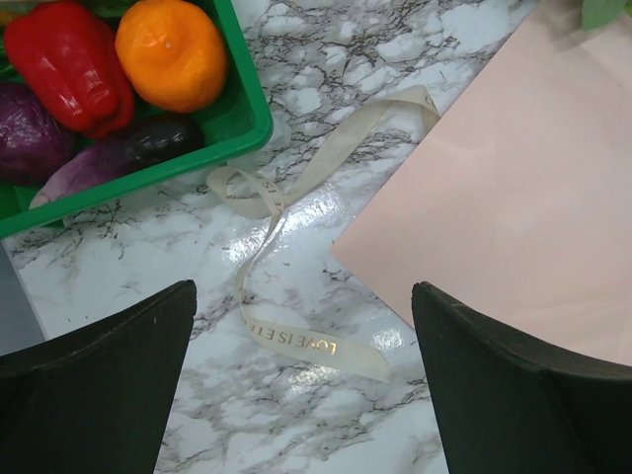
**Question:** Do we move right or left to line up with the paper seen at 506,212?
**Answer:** Right

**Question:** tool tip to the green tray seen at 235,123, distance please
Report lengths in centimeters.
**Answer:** 22.1 centimeters

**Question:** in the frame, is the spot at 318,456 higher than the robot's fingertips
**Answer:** No

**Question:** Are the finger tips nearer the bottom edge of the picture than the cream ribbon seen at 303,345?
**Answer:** No

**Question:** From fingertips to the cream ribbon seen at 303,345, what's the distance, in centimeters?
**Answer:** 19.0 centimeters

